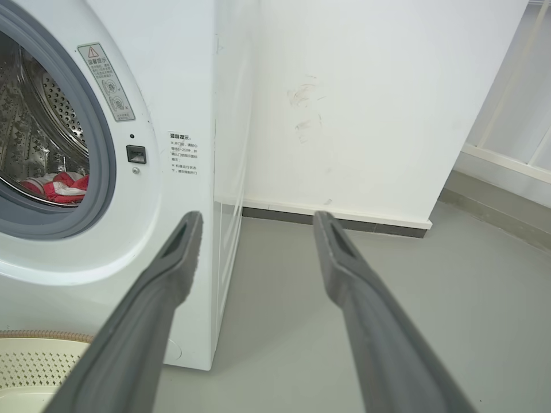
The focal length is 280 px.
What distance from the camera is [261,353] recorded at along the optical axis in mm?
641

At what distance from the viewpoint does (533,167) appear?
1287mm

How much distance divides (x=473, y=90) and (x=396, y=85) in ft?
0.742

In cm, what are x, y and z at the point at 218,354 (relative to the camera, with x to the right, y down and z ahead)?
(-12.7, 33.2, 62.2)

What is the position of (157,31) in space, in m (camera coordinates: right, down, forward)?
(-0.108, -0.161, 0.245)

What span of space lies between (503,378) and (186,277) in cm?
88.2

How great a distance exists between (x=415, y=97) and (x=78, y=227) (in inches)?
35.81

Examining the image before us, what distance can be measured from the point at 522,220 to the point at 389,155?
766mm

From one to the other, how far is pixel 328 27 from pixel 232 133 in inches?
21.02

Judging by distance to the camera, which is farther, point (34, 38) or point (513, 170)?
point (513, 170)

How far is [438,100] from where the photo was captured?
2.804 ft

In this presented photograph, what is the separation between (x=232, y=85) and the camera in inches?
14.74

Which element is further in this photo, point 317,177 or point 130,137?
point 317,177

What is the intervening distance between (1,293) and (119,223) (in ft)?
1.040

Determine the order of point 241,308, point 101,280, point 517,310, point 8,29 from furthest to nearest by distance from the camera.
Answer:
point 517,310, point 241,308, point 101,280, point 8,29

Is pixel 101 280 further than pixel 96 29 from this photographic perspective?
Yes

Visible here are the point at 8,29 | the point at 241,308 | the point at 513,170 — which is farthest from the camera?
the point at 513,170

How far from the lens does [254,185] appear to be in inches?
39.99

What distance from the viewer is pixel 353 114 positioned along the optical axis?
2.878 ft

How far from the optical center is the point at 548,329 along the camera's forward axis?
0.804 meters

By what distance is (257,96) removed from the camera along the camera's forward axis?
85.6cm

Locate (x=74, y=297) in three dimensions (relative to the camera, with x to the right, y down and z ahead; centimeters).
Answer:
(-34.5, 15.7, 45.3)

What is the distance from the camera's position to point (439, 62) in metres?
0.803
